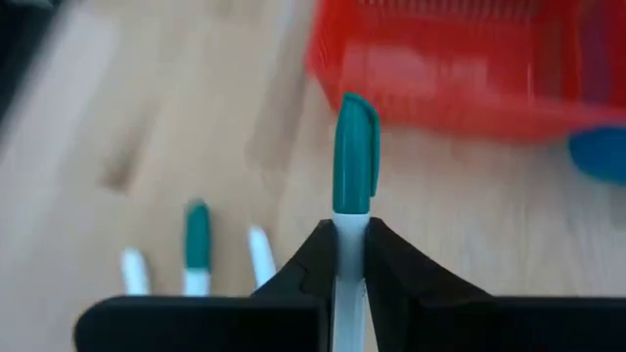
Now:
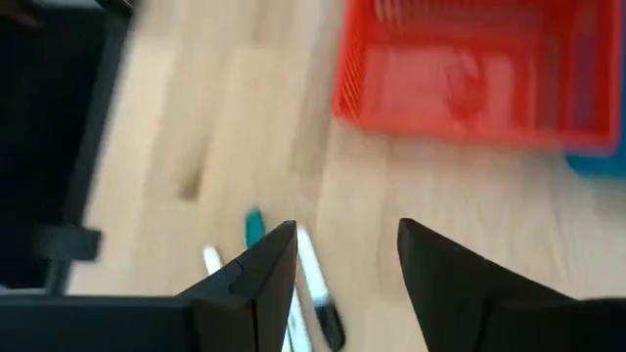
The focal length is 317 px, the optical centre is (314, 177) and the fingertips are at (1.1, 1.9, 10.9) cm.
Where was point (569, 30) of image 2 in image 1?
[571, 14]
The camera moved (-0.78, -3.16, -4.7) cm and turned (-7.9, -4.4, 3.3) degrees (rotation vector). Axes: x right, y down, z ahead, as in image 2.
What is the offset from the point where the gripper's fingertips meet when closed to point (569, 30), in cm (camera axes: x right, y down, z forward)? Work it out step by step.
Match in image 1: (571, 14)
Lens distortion: small
Without the rotation = (571, 14) rotated by (7.9, 4.4, -3.3) degrees = (629, -79)
Shift in y = -79 - 30 = -109 px
Pixels from centre = -79 - 177 = -256 px
Depth = (focal length · move down - pixels from centre · move ahead) / shift = (317 · (-3.16) - (-256) · (-4.7)) / (-109) = (-1001.72 - 1203.2) / (-109) = -2204.92 / (-109) = 20.2 cm
Right of the camera ≈ 16.5 cm
Down from the camera ≈ -9.5 cm
From the fingertips = (right, down, depth) - fingertips = (16.5, -9.5, 20.2) - (1.1, 1.9, 10.9) = (15.4, -11.4, 9.3) cm
If I closed now, would that point be between the fingertips? no
